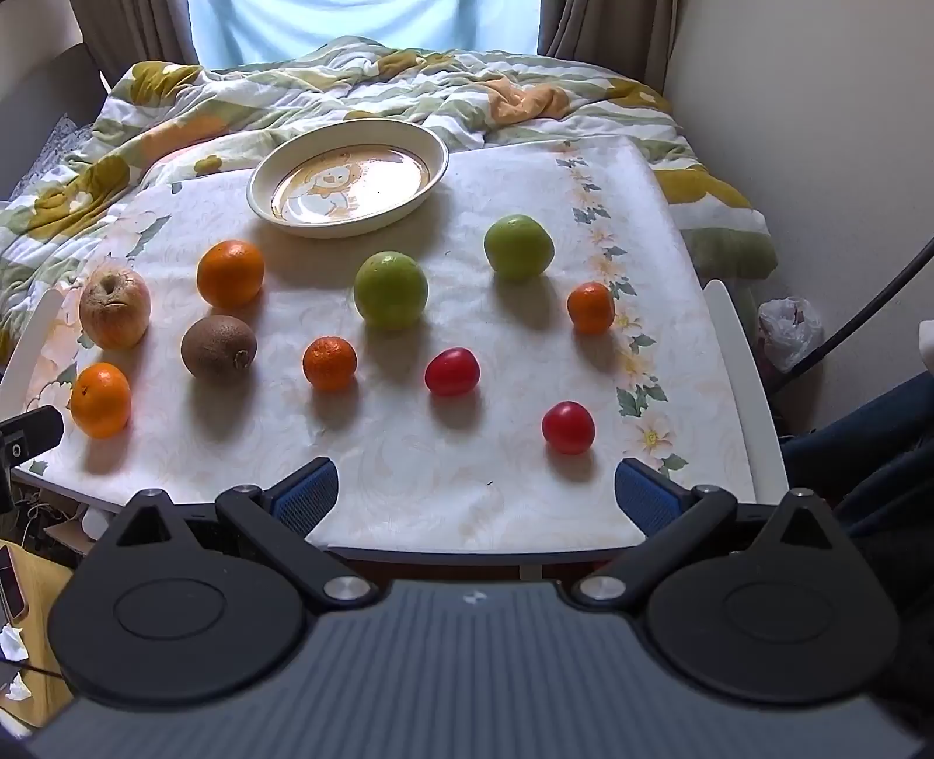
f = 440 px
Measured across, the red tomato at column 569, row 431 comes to 3.2 cm.
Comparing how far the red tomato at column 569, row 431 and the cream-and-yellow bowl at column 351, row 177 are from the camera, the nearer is the red tomato.
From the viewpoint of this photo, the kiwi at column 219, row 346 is 25.1 cm away.
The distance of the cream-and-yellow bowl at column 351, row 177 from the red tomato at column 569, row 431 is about 32.5 cm.
